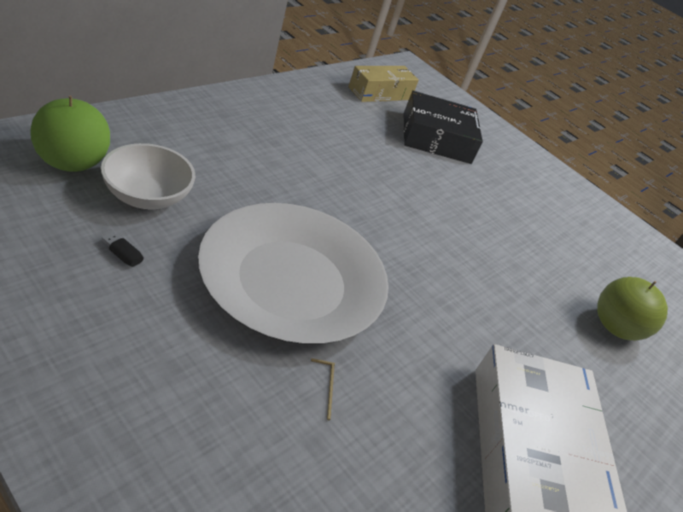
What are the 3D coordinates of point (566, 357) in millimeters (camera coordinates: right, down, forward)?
(218, 99, 605)

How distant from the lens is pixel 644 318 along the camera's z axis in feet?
1.992

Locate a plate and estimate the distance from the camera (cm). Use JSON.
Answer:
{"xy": [293, 273], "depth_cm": 58.1}

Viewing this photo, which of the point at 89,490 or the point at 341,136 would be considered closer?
the point at 89,490

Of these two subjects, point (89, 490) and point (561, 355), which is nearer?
point (89, 490)

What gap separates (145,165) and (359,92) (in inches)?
13.72

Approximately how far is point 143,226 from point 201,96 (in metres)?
0.250

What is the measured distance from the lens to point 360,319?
1.785ft

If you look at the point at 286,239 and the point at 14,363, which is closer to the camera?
the point at 14,363

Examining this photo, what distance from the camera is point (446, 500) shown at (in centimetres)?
46.1

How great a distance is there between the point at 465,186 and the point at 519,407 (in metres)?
0.352

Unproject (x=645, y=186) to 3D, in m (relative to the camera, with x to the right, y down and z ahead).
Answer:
(1.143, -0.261, 2.345)

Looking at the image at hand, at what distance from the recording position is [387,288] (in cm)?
57.6

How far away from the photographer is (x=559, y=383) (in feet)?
1.713

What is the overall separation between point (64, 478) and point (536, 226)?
1.883ft

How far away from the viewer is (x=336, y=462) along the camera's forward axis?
18.06 inches

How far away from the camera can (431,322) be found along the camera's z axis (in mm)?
590

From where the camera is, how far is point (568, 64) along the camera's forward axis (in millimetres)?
3051
